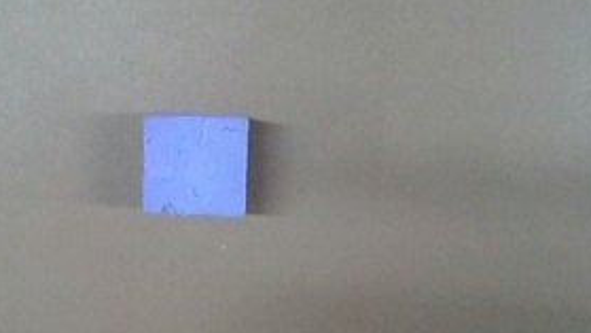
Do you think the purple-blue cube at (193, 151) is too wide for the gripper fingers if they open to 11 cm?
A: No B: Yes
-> A: No
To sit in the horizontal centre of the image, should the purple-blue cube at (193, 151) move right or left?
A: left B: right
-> B: right
